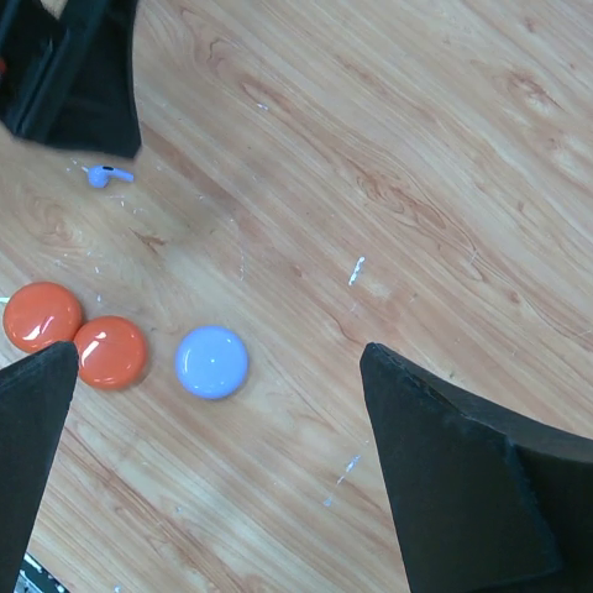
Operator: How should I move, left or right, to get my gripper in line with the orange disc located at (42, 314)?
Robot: left
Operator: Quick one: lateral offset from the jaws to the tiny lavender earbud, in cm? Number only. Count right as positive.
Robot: -9.5
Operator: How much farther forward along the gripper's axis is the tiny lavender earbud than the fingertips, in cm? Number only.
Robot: 21.3
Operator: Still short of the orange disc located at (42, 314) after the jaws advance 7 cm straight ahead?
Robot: Yes.
